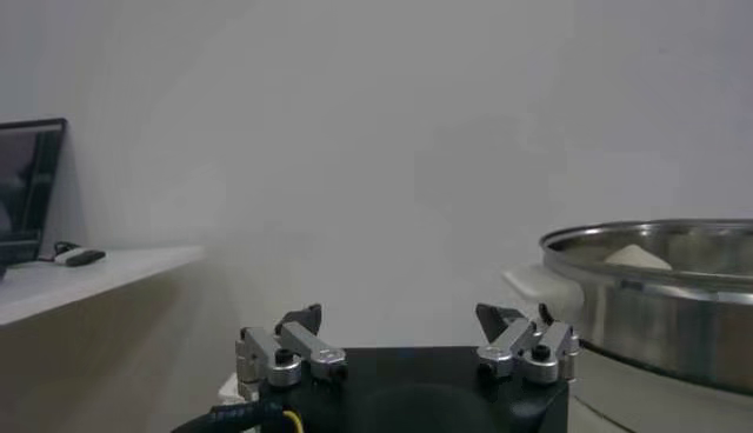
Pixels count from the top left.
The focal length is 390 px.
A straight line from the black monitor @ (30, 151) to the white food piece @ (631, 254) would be 36.6 inches long.
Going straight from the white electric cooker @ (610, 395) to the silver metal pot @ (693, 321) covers 3.6 inches.
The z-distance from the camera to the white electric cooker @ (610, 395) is 11.6 inches.
